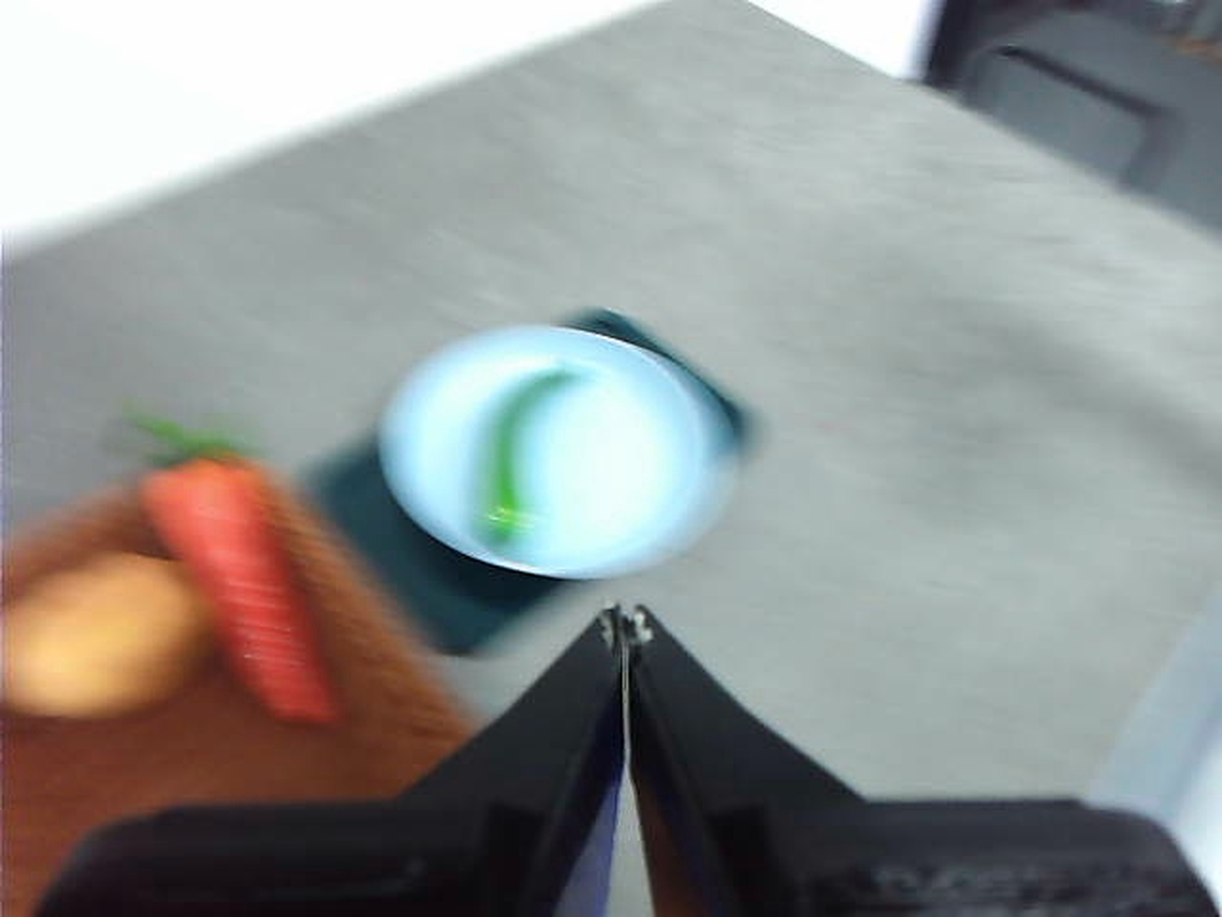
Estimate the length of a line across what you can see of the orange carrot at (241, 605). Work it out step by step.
Actual size ≈ 13.9 cm
Edges: (191, 461), (281, 717)
Size in pixels = √((281 − 191)² + (717 − 461)²) = 271 px
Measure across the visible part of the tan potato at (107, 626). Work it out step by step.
Actual size ≈ 7.6 cm
Edges: (107, 554), (107, 715)
Size in pixels = 715 − 554 = 161 px
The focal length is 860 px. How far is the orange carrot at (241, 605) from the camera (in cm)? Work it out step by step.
Depth = focal length × actual size ÷ size in pixels = 860 × 13.9 ÷ 271 = 44.1 cm
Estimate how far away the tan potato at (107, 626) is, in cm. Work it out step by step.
Depth = focal length × actual size ÷ size in pixels = 860 × 7.6 ÷ 161 = 40.6 cm
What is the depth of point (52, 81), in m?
0.595
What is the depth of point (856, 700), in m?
0.483
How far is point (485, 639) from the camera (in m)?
0.484
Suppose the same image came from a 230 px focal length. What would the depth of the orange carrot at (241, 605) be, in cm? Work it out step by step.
Depth = focal length × actual size ÷ size in pixels = 230 × 13.9 ÷ 271 = 11.8 cm
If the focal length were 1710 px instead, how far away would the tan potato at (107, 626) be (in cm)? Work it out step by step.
Depth = focal length × actual size ÷ size in pixels = 1710 × 7.6 ÷ 161 = 80.7 cm
